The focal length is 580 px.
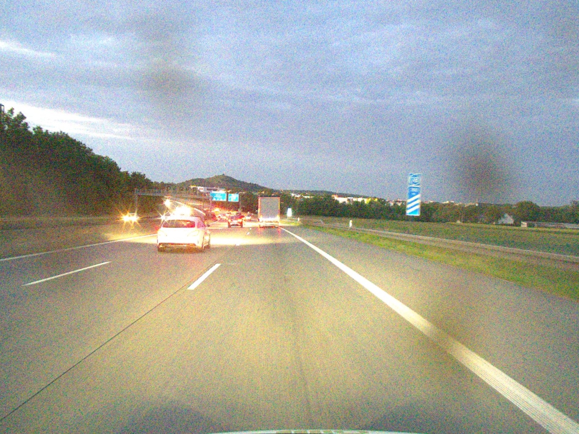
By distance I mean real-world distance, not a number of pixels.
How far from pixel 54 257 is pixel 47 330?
14133 mm

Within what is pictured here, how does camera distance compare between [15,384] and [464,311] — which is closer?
[15,384]

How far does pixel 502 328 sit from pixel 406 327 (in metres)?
1.31

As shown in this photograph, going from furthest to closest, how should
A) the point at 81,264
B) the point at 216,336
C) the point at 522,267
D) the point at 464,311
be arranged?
the point at 81,264 > the point at 522,267 > the point at 464,311 > the point at 216,336

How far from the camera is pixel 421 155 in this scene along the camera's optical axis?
31.4 m

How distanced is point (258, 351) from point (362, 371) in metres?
1.35

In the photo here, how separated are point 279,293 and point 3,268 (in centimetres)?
910

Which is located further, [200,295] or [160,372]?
[200,295]

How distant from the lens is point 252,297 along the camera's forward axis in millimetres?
11145

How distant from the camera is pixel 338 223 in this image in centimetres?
5629

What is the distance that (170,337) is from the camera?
7.35 meters

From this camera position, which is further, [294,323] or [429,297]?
[429,297]

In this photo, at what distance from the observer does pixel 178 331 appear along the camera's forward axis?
7799 millimetres

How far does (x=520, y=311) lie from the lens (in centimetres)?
972

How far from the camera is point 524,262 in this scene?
1660 centimetres

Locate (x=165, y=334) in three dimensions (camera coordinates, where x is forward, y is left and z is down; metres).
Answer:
(7.54, 1.59, 1.45)

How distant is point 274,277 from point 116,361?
341 inches

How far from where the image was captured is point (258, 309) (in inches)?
386

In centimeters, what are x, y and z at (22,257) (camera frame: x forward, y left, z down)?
(2082, 949, 137)

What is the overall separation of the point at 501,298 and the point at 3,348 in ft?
28.4

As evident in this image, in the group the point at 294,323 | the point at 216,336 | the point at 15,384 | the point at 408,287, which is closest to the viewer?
the point at 15,384

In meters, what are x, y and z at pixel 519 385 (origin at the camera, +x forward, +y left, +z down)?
(5.38, -2.11, 1.48)

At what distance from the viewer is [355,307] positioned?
9.91 meters
